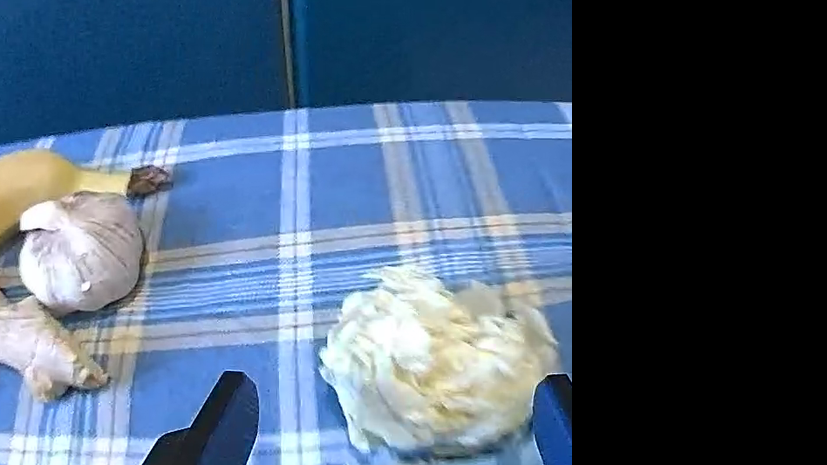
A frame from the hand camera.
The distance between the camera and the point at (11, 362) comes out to 186 millimeters.
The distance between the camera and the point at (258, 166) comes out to 256 millimeters.
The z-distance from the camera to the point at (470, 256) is 206 millimeters.
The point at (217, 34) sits 456 millimeters from the camera.
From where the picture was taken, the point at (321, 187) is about 241 millimeters away.
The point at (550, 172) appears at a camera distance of 236 millimeters.
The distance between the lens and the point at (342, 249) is 217 millimeters.
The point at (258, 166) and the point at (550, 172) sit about 141 millimeters from each other.
